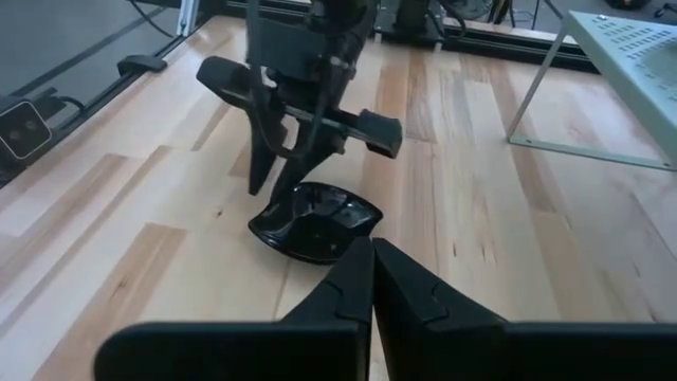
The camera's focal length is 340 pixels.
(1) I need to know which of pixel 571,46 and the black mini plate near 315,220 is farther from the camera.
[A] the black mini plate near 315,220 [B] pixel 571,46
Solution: [B] pixel 571,46
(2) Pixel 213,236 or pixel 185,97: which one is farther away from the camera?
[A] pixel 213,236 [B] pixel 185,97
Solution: [B] pixel 185,97
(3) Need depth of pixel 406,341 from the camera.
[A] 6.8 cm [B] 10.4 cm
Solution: [A] 6.8 cm
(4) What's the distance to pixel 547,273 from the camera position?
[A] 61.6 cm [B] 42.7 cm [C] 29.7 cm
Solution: [C] 29.7 cm
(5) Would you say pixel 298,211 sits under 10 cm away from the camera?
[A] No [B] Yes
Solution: [A] No
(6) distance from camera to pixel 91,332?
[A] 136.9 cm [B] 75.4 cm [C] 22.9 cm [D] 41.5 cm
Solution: [C] 22.9 cm
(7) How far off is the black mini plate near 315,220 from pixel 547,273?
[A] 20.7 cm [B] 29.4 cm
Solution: [A] 20.7 cm
